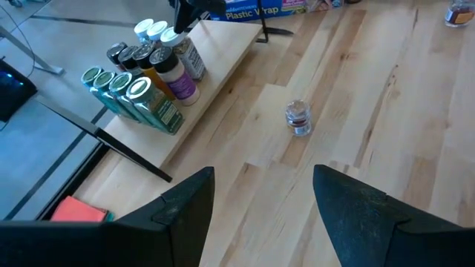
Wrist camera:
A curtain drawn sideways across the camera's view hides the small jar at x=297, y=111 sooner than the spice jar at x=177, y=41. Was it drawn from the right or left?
right
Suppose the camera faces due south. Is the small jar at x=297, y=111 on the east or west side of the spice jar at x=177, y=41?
west
